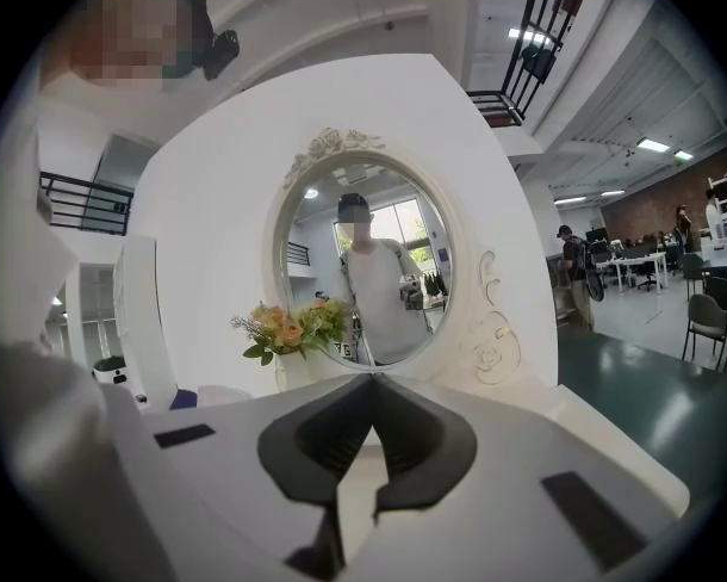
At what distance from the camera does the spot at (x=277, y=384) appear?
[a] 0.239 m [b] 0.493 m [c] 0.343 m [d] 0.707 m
b

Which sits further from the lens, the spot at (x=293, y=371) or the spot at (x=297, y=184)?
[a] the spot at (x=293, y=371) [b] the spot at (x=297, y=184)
b

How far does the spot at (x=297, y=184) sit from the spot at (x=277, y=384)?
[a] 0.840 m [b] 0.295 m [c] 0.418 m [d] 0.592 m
d

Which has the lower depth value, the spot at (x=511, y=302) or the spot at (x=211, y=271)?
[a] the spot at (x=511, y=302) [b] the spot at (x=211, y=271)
a

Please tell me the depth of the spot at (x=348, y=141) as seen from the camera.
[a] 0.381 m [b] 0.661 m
a

